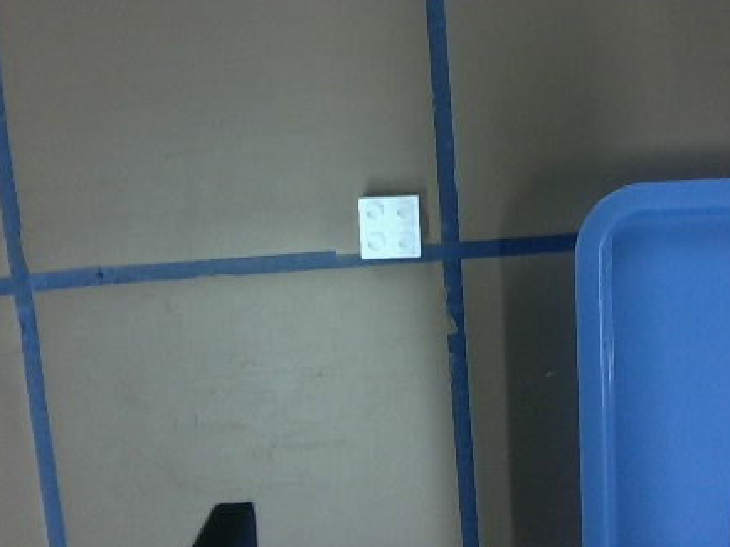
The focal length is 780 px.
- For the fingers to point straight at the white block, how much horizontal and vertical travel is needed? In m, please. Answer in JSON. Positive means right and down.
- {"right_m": -0.036, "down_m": -0.039}
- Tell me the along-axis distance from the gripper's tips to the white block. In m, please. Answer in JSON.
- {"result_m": 0.258}
